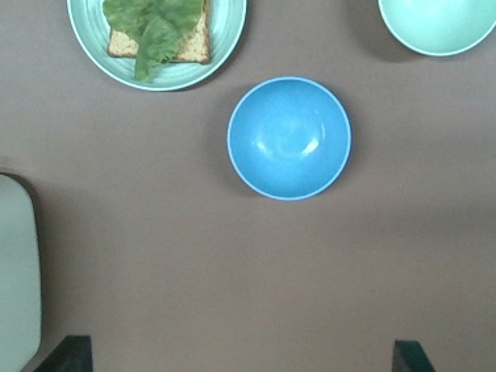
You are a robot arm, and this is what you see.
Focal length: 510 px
Query: is the blue bowl at (290, 137) thinner than 20 centimetres across
Write 1 for yes and 0 for no.
Result: 1
Query: Give the depth of the blue bowl at (290, 137) relative to the camera. (Unit: cm) Round it. Don't use digits.
Result: sixty centimetres
